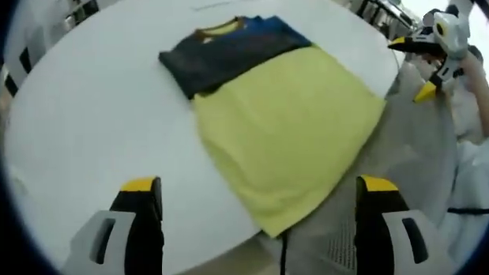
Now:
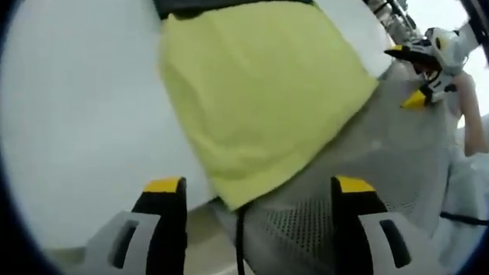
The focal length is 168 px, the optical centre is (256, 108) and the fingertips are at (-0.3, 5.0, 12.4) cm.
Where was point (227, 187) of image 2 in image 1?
[268, 221]
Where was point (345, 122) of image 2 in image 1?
[360, 149]
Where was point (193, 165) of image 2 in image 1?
[239, 210]
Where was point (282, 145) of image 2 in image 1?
[308, 181]
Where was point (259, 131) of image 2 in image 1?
[288, 174]
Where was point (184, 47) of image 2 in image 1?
[215, 121]
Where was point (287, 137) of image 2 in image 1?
[311, 174]
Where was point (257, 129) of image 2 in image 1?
[285, 174]
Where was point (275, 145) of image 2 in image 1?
[302, 182]
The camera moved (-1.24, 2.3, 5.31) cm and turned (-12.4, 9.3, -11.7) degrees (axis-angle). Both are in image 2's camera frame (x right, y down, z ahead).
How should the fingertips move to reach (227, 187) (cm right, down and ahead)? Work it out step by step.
In image 1: (268, 221)
Lens distortion: too large to triangulate
Depth ≈ 14.4 cm
Right of the camera ≈ -2.7 cm
Down from the camera ≈ 7.4 cm
From the fingertips = (right, down, depth) - fingertips = (-2.7, 7.4, 14.4) - (-0.3, 5.0, 12.4) = (-2.4, 2.4, 2.0) cm
Between the fingers? no
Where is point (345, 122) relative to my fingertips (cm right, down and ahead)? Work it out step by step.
In image 1: (360, 149)
Lens distortion: too large to triangulate
Depth ≈ 23.5 cm
Right of the camera ≈ 13.8 cm
Down from the camera ≈ 2.3 cm
From the fingertips = (right, down, depth) - fingertips = (13.8, 2.3, 23.5) - (-0.3, 5.0, 12.4) = (14.1, -2.7, 11.1) cm
Between the fingers? no
